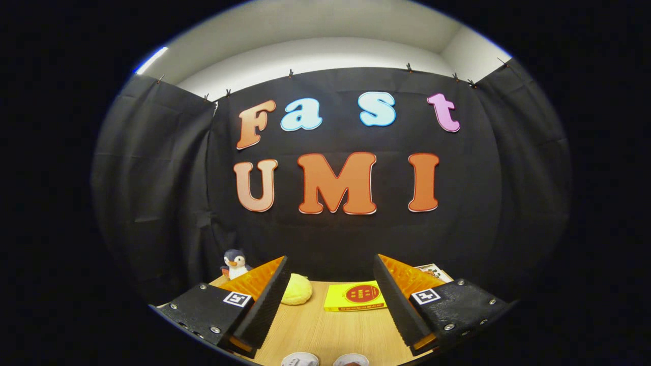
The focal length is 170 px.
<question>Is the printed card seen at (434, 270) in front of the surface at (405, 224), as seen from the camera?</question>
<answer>yes</answer>
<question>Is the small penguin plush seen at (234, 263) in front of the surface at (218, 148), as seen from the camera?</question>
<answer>yes</answer>
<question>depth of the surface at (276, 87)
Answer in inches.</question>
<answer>Roughly 33.1 inches.</answer>
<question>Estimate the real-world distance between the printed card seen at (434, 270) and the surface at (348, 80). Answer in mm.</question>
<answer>1177 millimetres or so.</answer>
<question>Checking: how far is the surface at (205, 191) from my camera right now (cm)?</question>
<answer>I'd estimate 89.3 centimetres.</answer>
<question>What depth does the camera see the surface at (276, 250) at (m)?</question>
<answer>The depth is 0.817 metres.</answer>
